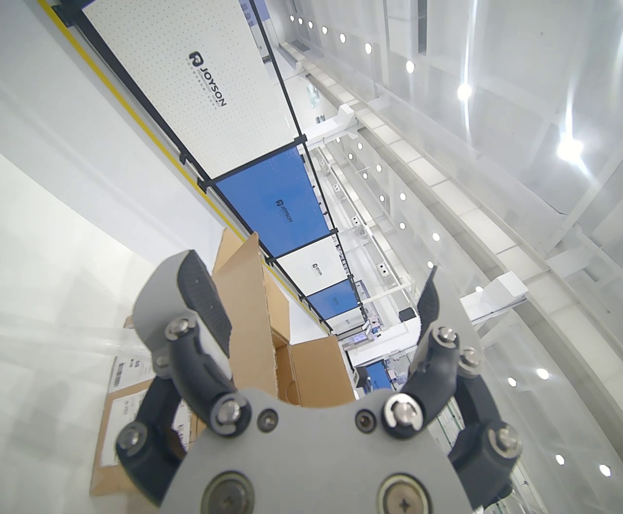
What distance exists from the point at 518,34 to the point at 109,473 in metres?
9.18

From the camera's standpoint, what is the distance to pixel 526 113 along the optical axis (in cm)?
577.0

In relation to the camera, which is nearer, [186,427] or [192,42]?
[186,427]

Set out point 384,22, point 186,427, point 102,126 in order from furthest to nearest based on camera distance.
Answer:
point 384,22
point 102,126
point 186,427

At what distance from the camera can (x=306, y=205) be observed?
296.4cm

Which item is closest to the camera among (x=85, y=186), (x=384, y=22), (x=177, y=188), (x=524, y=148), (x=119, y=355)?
(x=119, y=355)

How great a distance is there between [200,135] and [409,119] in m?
9.69

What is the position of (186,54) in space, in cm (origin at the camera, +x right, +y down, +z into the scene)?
(-96.6, -148.4, 160.0)

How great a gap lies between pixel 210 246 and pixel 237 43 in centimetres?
159.9

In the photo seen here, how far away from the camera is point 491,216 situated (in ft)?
25.02

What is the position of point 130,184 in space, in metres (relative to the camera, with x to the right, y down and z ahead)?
(-1.176, -0.459, 1.407)

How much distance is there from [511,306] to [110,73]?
9789 mm

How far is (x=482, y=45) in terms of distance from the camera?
5921mm

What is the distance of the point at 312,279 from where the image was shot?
4266mm

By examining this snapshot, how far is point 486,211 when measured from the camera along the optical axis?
7.68 metres

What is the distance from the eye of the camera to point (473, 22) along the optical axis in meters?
5.71

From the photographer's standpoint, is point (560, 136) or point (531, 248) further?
point (531, 248)

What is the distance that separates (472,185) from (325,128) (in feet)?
20.36

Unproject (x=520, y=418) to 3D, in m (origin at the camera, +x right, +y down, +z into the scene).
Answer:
(6.891, 5.492, 7.236)

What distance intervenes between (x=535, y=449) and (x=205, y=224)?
11722 millimetres

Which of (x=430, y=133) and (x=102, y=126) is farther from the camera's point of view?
(x=430, y=133)

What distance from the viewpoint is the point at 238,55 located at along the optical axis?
1690 millimetres

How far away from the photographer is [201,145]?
6.945 feet
